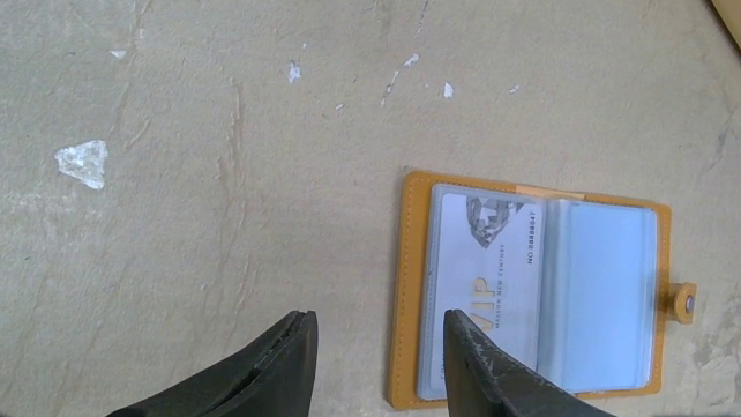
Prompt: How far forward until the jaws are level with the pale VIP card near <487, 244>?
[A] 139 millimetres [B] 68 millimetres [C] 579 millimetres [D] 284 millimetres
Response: [B] 68 millimetres

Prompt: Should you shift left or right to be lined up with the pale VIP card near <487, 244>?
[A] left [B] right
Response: [B] right

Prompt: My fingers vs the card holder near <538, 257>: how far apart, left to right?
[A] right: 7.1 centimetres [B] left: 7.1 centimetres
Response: [A] right: 7.1 centimetres

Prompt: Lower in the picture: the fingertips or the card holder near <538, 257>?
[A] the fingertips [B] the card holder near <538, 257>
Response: [A] the fingertips

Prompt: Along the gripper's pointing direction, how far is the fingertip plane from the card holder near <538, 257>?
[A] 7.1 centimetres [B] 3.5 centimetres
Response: [A] 7.1 centimetres

